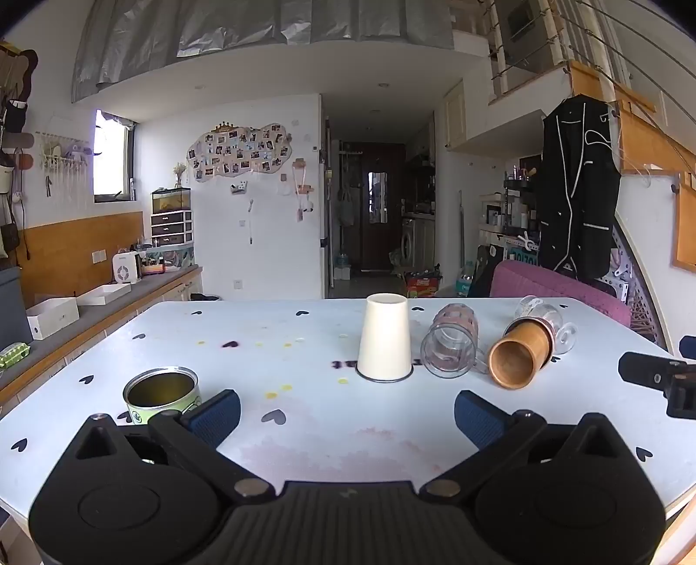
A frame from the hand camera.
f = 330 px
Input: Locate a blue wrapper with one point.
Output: not in frame
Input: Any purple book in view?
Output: no
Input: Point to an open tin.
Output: (161,393)
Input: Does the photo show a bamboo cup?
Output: yes
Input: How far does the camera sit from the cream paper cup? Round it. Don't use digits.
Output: forty-one centimetres
